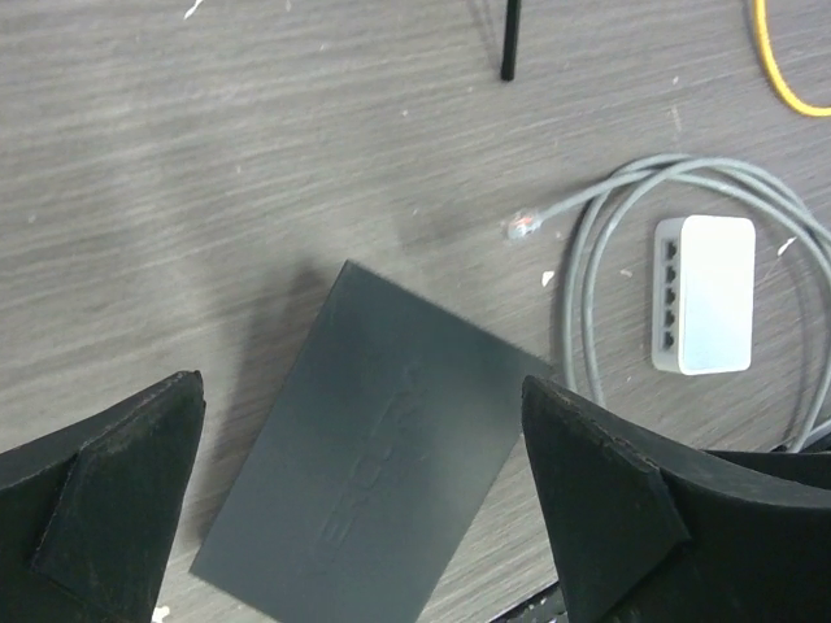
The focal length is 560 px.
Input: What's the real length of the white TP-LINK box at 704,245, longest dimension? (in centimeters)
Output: 10.4
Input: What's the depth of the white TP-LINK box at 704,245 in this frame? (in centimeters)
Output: 36.2
